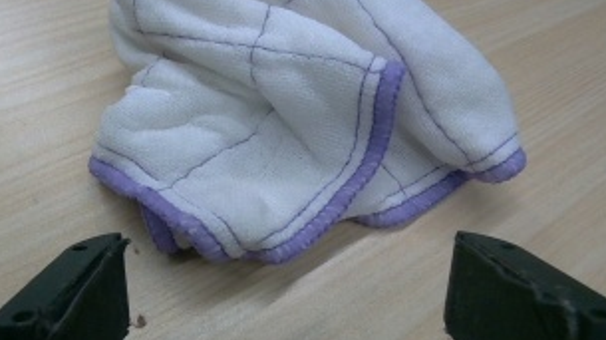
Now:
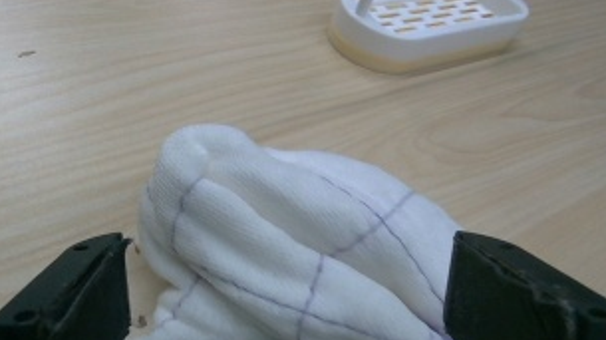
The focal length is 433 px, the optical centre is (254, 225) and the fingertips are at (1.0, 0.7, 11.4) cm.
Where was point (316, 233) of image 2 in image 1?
out of view
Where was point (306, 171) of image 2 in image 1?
out of view
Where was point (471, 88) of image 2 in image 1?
out of view
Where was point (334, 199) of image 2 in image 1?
out of view
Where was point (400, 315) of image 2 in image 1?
[344, 41]
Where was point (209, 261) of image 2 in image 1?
[167, 21]
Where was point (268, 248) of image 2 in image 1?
[218, 0]
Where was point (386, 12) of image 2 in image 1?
out of view
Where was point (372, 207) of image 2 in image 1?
out of view
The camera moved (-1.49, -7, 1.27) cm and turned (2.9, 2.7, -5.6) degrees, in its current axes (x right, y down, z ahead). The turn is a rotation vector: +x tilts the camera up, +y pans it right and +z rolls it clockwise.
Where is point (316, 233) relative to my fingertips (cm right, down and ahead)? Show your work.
Match in image 1: out of view, so can't triangulate
Depth ≈ 12.5 cm
Right of the camera = (x - centre x) × depth / focal length = (316 - 254) × 12.5 / 433 = 1.8 cm
Down from the camera = (y - centre y) × depth / focal length = (233 - 225) × 12.5 / 433 = 0.2 cm
From the fingertips = (right, down, depth) - fingertips = (1.8, 0.2, 12.5) - (1.0, 0.7, 11.4) = (0.8, -0.5, 1.1) cm
Between the fingers? maybe
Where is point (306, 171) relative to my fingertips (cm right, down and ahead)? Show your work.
Match in image 1: out of view, so can't triangulate
Depth ≈ 13.0 cm
Right of the camera = (x - centre x) × depth / focal length = (306 - 254) × 13.0 / 433 = 1.6 cm
Down from the camera = (y - centre y) × depth / focal length = (171 - 225) × 13.0 / 433 = -1.6 cm
From the fingertips = (right, down, depth) - fingertips = (1.6, -1.6, 13.0) - (1.0, 0.7, 11.4) = (0.6, -2.3, 1.6) cm
Between the fingers? no
